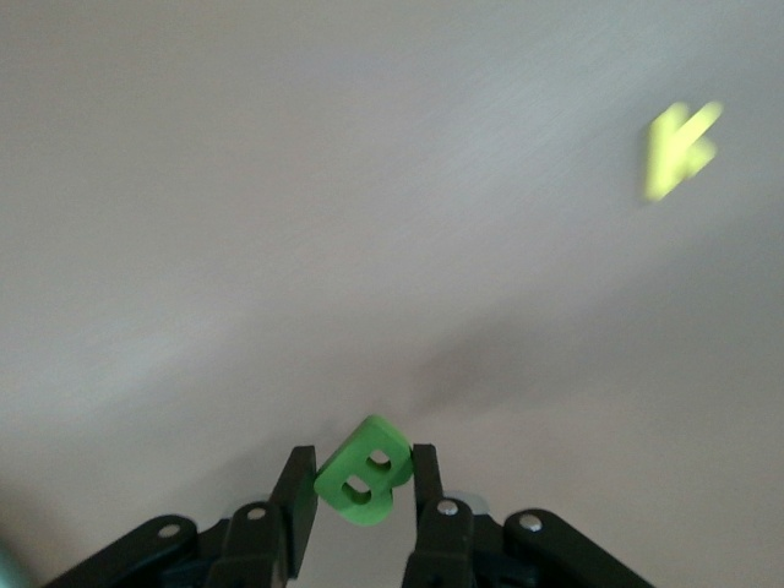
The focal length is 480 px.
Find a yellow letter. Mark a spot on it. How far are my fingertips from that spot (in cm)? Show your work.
Where the fingertips would meet: pixel (363, 468), depth ≈ 16.4 cm
Yellow letter: pixel (681, 150), depth ≈ 19.5 cm
Forward = object depth − fingertip depth = 19.5 − 16.4 = 3.1 cm
Right of the fingertips ≈ 13.0 cm
Down from the fingertips ≈ -12.0 cm
Total distance = √(forward² + right² + down²) = √(3.1² + 13.0² + (-12.0)²) = 18.0 cm
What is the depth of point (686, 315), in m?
0.20
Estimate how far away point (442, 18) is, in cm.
19.2
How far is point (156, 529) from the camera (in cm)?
10.6
